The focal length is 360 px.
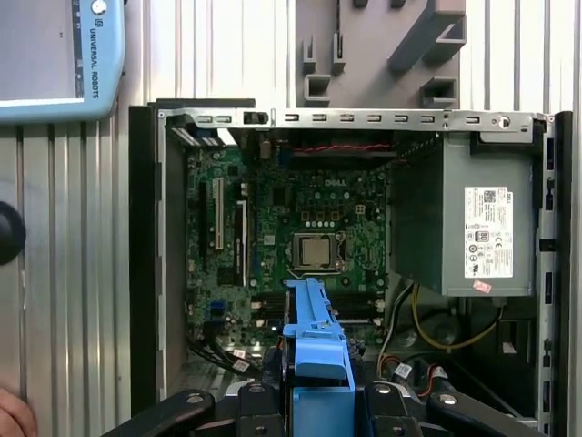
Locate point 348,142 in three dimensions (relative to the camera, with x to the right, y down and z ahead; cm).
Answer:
(4.8, -6.6, 29.9)

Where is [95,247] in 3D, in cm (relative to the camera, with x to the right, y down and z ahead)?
(-24.6, 3.1, 45.0)

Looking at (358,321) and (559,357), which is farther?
(358,321)

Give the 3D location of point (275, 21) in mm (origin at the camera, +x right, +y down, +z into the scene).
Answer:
(-20, -255, 453)

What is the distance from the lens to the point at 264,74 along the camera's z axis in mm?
453

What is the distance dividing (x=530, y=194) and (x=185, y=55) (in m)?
0.412

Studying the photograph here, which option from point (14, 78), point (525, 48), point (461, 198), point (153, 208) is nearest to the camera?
point (153, 208)

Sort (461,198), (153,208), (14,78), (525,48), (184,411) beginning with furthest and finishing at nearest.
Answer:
(525,48), (14,78), (461,198), (153,208), (184,411)

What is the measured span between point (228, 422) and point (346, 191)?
365 millimetres

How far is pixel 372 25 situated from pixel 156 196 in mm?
346

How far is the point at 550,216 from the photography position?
29.6 cm

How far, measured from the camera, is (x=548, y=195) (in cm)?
29.6

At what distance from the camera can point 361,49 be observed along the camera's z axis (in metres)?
0.447

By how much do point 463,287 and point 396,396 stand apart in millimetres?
233

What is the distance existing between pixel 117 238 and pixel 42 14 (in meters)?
0.275

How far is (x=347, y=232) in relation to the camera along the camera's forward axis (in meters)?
0.443

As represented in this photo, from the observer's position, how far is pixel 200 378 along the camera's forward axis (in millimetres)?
400

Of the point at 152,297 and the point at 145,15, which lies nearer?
the point at 152,297

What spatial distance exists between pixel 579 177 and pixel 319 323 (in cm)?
27.8

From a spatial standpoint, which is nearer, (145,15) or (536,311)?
(536,311)

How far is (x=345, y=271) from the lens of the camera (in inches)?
17.46

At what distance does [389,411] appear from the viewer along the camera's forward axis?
9.6 centimetres

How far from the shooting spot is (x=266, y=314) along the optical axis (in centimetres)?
42.8
